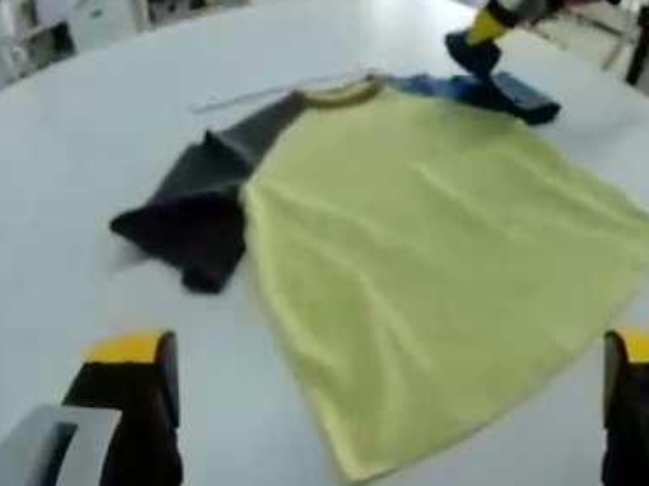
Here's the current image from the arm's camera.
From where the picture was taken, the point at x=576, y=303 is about 23.4 centimetres away.
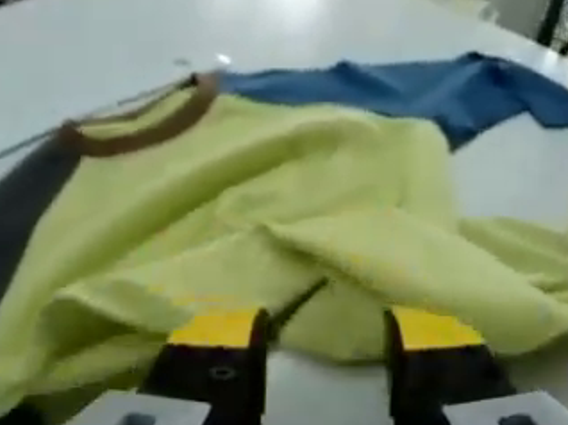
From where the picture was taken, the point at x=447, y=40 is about 41.5 centimetres away.
